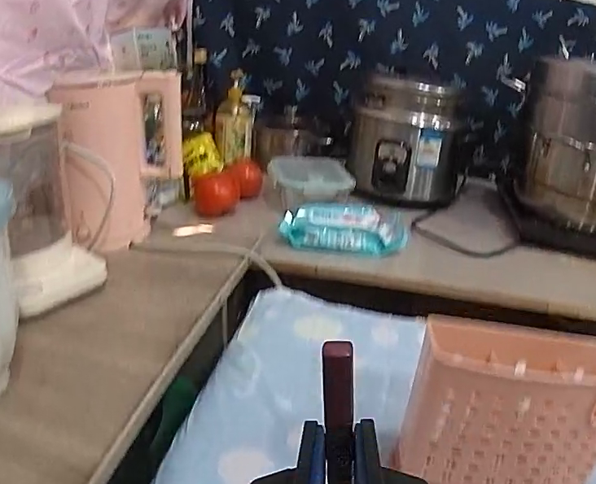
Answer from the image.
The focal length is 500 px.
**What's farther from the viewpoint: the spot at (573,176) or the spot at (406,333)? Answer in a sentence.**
That would be the spot at (573,176).

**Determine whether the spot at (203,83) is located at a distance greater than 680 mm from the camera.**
yes

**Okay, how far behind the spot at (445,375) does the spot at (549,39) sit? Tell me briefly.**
About 722 mm further away.

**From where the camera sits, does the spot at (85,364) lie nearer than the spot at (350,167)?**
yes

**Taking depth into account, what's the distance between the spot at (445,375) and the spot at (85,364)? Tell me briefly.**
Close to 340 mm.

